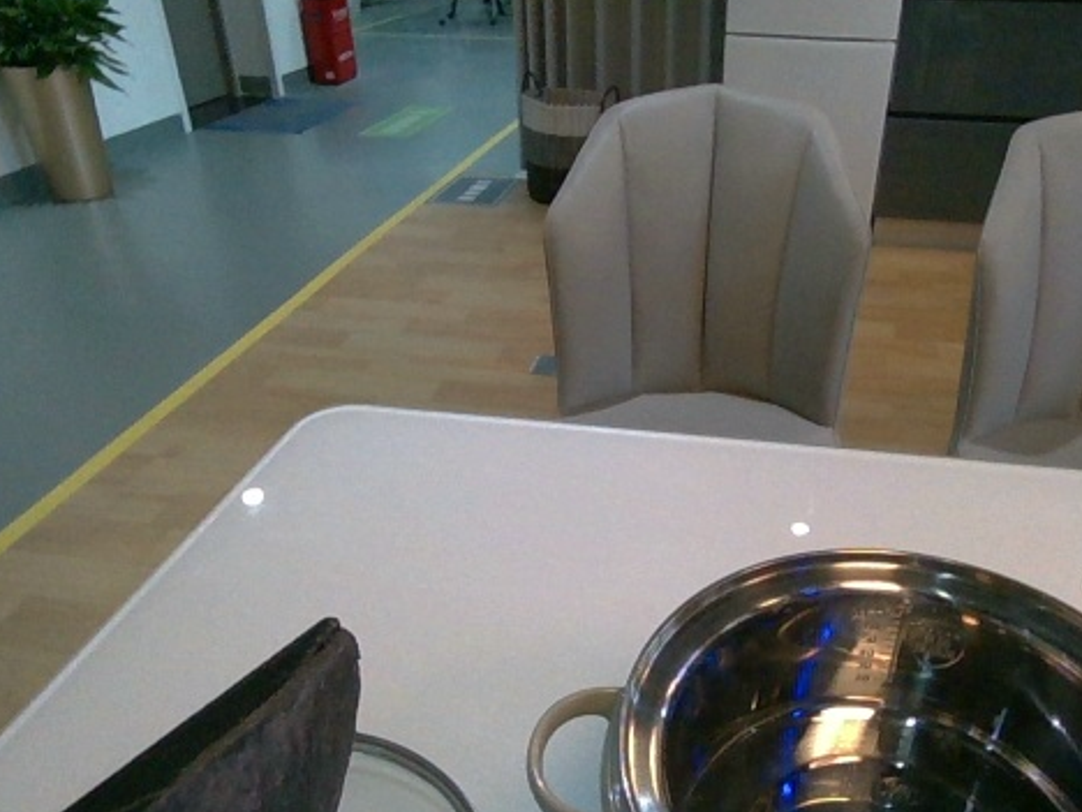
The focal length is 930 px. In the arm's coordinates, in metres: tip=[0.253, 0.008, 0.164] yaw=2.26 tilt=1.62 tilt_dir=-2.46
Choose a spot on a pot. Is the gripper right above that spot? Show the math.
Pot: pixel (868, 801)
Spot straight below the gripper: below the image
Gap right in the image: about 0.107 m
Gap up in the image: about 0.242 m
Image right, in the arm's axes = (cos(yaw), sin(yaw)) = (cos(2.26), sin(2.26)) = (-0.636, 0.772)
Image up, in the arm's axes = (-sin(yaw), cos(yaw)) = (-0.772, -0.636)
Move = gap right * image right + gap up * image up = 0.107 * (-0.636, 0.772) + 0.242 * (-0.772, -0.636) = (-0.255, -0.071) m
Goal = tip + move = (0.253, 0.008) + (-0.255, -0.071) = (-0.002, -0.063) m
Length of the move = sqrt((-0.255)^2 + (-0.071)^2) = 0.265 m
Lined up (within 0.02 m)? 0.265 >= 0.02, so no
